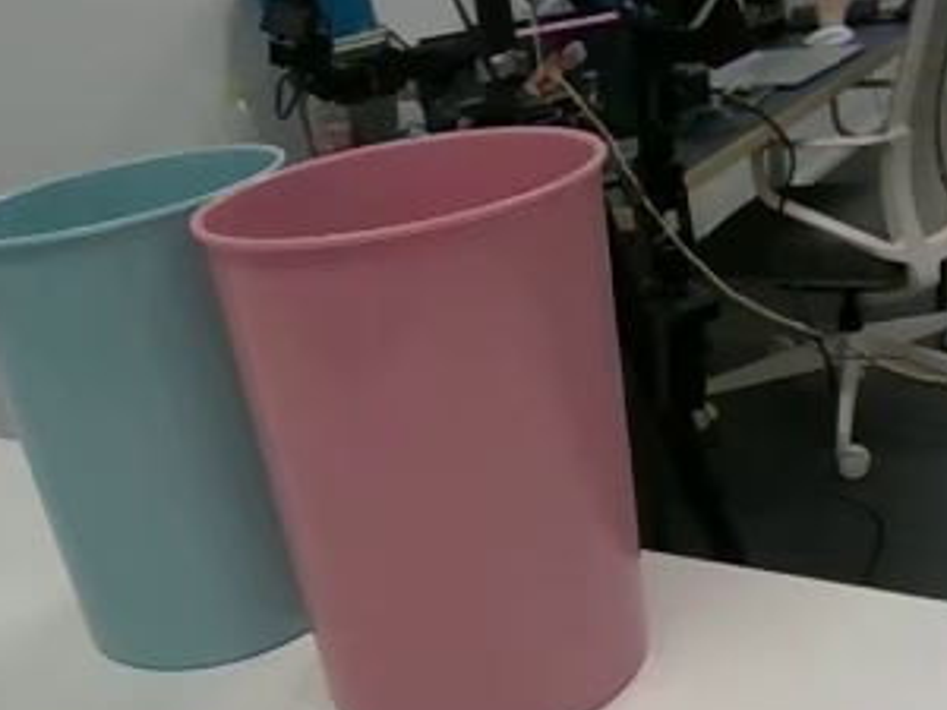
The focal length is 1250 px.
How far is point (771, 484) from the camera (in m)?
2.386
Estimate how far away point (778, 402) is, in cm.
273.1
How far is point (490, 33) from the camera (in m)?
1.045
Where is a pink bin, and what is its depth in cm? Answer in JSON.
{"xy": [440, 437], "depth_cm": 44.7}
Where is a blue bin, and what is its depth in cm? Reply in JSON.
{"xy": [137, 402], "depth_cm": 54.5}
